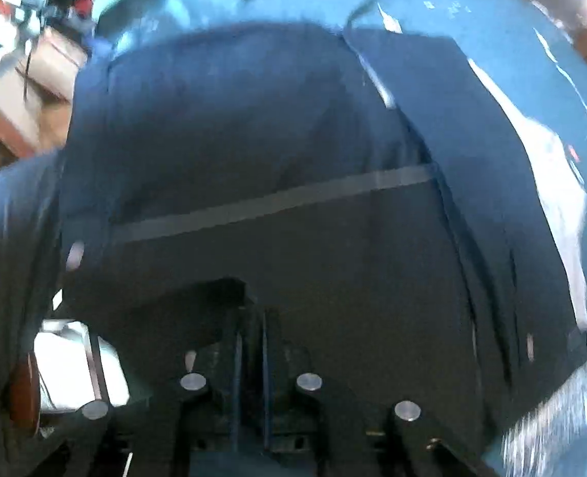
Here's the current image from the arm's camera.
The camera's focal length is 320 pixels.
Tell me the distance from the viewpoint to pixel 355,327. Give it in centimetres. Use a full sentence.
Pixel 355,327 lies at roughly 23.7 centimeters from the camera.

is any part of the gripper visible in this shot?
yes, at the bottom

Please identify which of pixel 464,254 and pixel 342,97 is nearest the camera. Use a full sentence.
The nearer to the camera, of pixel 464,254 and pixel 342,97, is pixel 464,254.

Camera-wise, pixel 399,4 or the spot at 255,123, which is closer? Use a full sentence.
Looking at pixel 399,4 and the spot at 255,123, what sits nearer the lens is the spot at 255,123.

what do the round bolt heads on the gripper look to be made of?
metal

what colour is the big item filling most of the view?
dark navy, almost black

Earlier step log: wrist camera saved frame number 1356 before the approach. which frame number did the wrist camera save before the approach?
The wrist camera saved frame number 1356.

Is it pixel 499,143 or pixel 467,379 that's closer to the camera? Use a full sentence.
Of pixel 499,143 and pixel 467,379, nearest the camera position is pixel 467,379.

